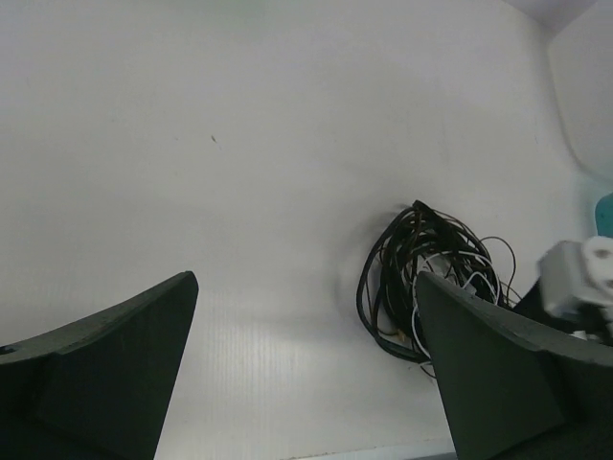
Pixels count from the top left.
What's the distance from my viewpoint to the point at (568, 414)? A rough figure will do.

~61 millimeters.

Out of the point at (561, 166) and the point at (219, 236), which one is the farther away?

The point at (561, 166).

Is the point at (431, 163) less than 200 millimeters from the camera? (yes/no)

No.

